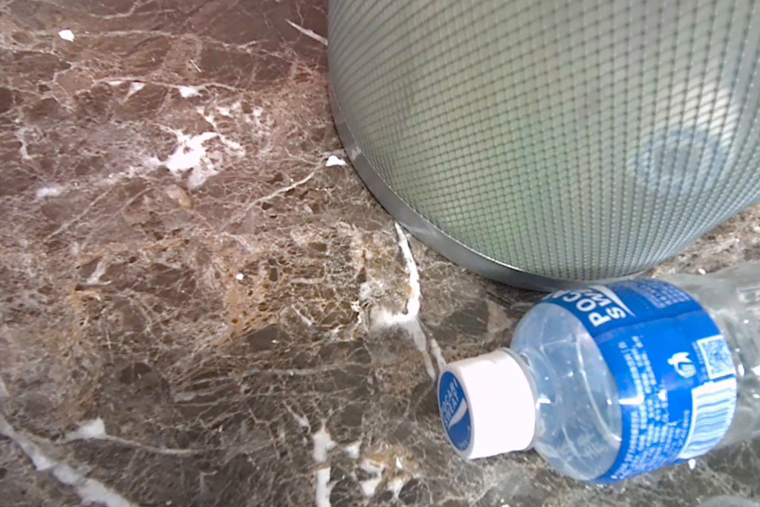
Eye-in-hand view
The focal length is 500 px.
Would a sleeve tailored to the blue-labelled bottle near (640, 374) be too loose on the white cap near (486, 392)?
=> yes
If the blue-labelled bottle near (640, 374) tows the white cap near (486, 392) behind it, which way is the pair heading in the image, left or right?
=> right
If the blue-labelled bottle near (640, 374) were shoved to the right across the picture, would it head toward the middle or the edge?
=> the edge
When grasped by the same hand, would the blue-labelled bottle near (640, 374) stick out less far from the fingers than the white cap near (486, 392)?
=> no
